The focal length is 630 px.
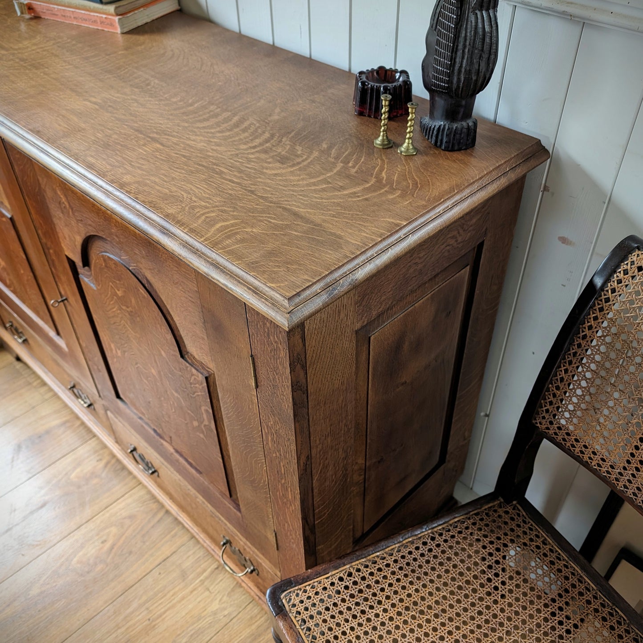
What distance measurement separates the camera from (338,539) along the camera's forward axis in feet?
3.14

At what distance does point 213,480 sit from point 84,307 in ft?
1.24

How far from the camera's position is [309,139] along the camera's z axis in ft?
2.75

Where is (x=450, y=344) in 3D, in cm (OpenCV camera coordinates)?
(19, 4, 95)

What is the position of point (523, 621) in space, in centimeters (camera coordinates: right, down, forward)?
(26, 39, 81)

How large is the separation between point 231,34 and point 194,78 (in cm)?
20

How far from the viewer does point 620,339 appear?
74cm

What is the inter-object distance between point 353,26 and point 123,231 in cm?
48

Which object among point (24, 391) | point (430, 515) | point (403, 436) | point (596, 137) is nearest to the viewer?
point (596, 137)

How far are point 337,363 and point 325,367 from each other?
2 centimetres

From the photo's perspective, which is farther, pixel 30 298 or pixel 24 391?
pixel 24 391

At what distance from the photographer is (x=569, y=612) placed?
2.66 feet

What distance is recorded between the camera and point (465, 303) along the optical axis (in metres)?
0.92

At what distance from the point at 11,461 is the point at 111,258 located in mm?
884

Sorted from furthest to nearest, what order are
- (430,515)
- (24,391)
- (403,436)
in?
(24,391)
(430,515)
(403,436)

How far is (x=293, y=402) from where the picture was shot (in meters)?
0.70

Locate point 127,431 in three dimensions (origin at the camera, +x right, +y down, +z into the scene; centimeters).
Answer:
(-41, 23, 132)

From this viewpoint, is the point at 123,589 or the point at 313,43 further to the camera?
the point at 123,589

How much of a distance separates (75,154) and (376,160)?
1.26ft

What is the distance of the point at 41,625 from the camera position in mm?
1235

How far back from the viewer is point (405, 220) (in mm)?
688

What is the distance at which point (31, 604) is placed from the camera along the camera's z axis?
127cm

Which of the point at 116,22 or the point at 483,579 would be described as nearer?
the point at 483,579
